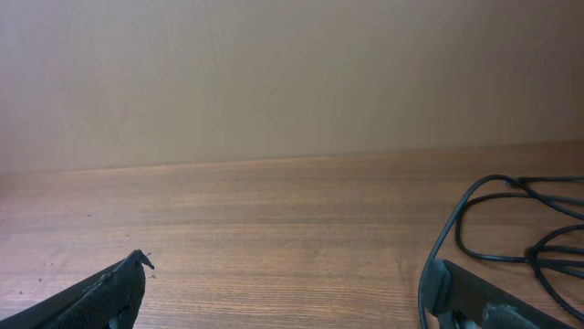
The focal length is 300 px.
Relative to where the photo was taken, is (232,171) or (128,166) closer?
(232,171)

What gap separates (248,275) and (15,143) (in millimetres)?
741

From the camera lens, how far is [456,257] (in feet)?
1.111

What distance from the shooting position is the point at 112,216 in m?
0.507

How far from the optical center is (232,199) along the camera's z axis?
0.513 m

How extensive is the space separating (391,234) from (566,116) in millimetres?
454

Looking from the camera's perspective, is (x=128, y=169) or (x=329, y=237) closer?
(x=329, y=237)

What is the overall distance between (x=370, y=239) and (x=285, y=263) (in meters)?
0.115

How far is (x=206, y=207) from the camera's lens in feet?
1.631

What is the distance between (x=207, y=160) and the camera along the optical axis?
2.211ft

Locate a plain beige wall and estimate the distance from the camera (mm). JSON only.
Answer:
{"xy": [274, 73], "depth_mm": 572}

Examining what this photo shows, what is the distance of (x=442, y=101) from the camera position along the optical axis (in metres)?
0.562

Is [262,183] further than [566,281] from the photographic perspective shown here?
Yes

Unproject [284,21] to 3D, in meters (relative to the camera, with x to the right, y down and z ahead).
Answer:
(-0.008, -0.255, 0.530)

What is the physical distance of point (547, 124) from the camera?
55.8 cm

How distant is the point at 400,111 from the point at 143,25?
521mm

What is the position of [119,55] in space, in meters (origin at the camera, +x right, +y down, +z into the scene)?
(-0.341, -0.218, 0.590)

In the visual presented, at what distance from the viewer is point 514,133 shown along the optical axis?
573mm
